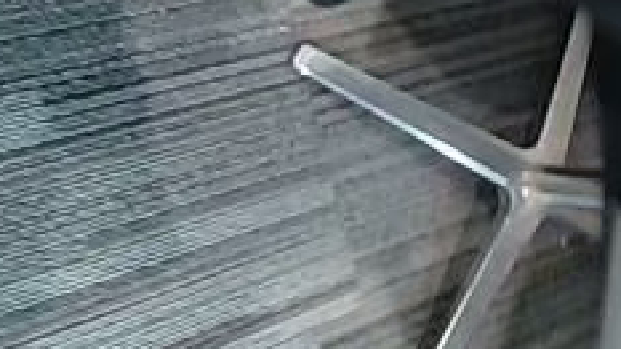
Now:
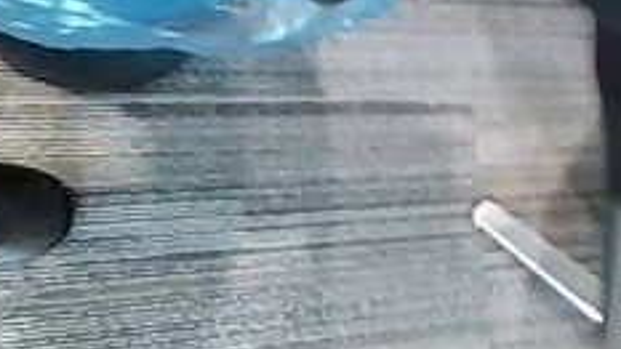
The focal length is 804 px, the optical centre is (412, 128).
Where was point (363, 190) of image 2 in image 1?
[172, 56]
